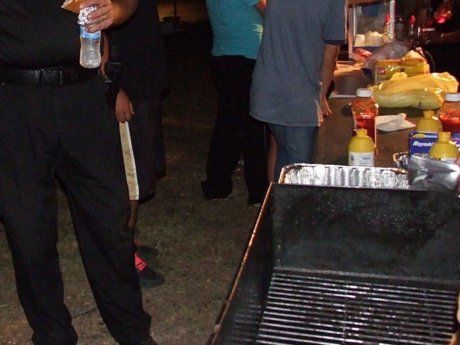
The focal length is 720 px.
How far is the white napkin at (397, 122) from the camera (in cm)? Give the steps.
Opposite edges: (376, 128), (414, 123)
Physical size ≈ 20.5 cm
Size in pixels = sqrt((414 - 376)^2 + (128 - 123)^2) = 38 px
Depth = focal length * physical size / size in pixels = 720 * 20.5 / 38 = 388.4 cm
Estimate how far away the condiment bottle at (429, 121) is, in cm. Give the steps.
Opposite edges: (415, 125), (441, 125)
Physical size ≈ 12.4 cm
Size in pixels = 441 - 415 = 26 px
Depth = focal length * physical size / size in pixels = 720 * 12.4 / 26 = 343.4 cm
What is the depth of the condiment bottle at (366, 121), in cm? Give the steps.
Opposite edges: (357, 89), (376, 148)
Physical size ≈ 32.7 cm
Size in pixels = sqrt((376 - 357)^2 + (148 - 89)^2) = 62 px
Depth = focal length * physical size / size in pixels = 720 * 32.7 / 62 = 379.7 cm
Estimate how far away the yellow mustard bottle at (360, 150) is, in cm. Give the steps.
Opposite edges: (361, 128), (361, 167)
Physical size ≈ 17.4 cm
Size in pixels = 167 - 128 = 39 px
Depth = focal length * physical size / size in pixels = 720 * 17.4 / 39 = 321.2 cm
